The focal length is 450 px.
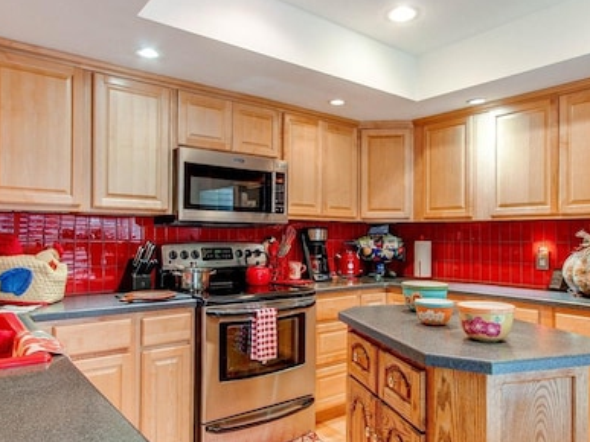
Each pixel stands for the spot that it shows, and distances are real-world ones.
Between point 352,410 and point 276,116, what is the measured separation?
2.08 meters

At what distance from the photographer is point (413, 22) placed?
8.61ft

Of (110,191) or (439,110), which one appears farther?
(439,110)

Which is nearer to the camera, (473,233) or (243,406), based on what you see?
(243,406)

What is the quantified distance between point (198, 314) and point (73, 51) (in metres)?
1.52

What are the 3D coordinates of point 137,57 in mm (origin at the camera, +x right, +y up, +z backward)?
(-824, 857, -2440)

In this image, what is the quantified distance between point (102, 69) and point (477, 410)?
2.43 m

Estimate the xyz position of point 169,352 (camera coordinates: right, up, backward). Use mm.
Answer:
(-669, -711, -2407)

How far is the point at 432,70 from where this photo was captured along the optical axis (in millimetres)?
3035

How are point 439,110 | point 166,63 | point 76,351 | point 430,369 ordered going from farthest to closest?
point 439,110 → point 166,63 → point 76,351 → point 430,369

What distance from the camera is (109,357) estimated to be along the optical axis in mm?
2224

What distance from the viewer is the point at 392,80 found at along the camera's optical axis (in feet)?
9.72

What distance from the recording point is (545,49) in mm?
2489

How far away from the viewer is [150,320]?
2.35 metres

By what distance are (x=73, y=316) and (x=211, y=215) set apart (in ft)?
3.23

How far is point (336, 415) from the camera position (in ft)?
10.2

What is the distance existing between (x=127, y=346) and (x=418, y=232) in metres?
2.61

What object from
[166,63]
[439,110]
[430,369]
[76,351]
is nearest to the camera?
[430,369]

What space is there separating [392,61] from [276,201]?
1.19 meters

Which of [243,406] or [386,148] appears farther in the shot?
[386,148]

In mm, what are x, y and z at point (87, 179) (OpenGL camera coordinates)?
(-1114, 221, -2469)

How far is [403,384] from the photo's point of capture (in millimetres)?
1453

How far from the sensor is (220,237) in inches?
128
